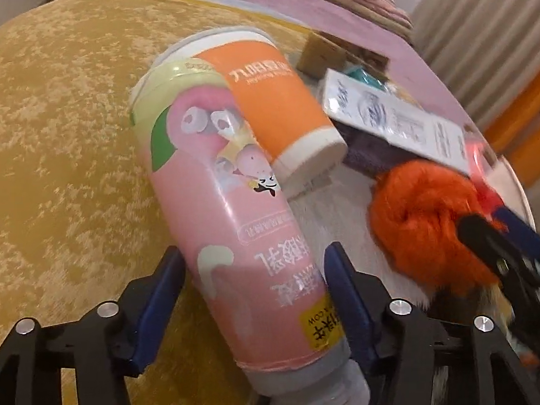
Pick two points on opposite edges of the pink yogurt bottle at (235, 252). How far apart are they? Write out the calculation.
Real size ≈ 4.2 cm
Endpoints: (192, 273), (297, 224)
Apparent size = √((297 − 192)² + (273 − 224)²) = 116 px
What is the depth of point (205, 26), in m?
0.27
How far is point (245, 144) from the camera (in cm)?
11.7
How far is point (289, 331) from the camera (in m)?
0.09
